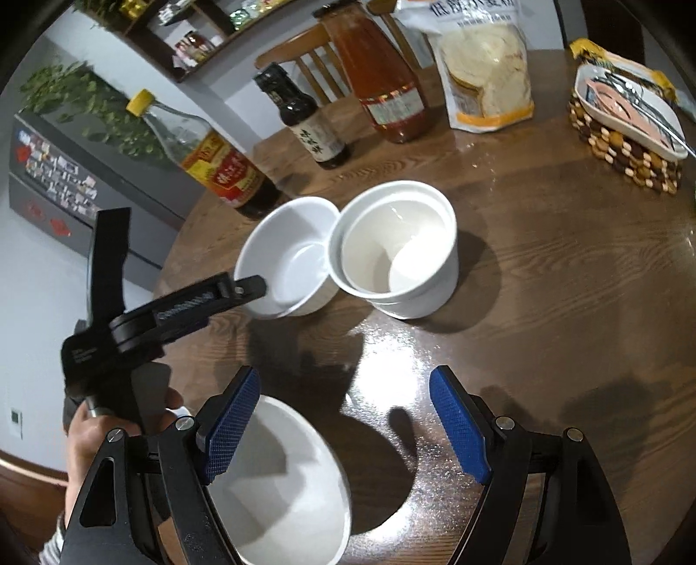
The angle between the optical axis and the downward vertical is 38°.
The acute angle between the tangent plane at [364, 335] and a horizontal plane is 0°.
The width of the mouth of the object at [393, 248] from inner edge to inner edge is 80 millimetres.
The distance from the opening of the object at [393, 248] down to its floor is 57 millimetres.
